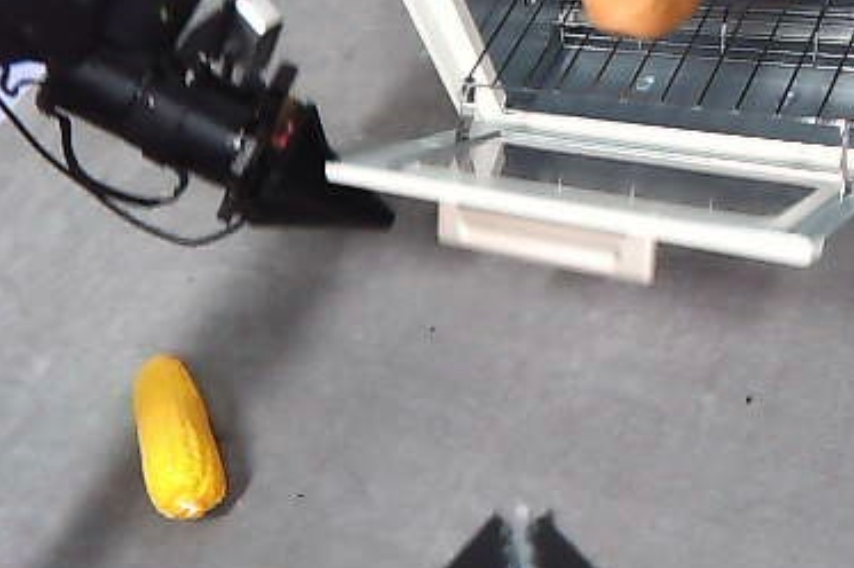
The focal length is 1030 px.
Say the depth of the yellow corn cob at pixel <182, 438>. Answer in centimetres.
The yellow corn cob at pixel <182, 438> sits about 64.3 cm away.
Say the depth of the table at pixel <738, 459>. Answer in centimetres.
The table at pixel <738, 459> sits about 56.6 cm away.
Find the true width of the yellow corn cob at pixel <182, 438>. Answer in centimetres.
4.6 cm wide.
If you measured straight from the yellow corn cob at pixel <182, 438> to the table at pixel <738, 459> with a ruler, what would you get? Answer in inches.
Estimated: 13.4 in.
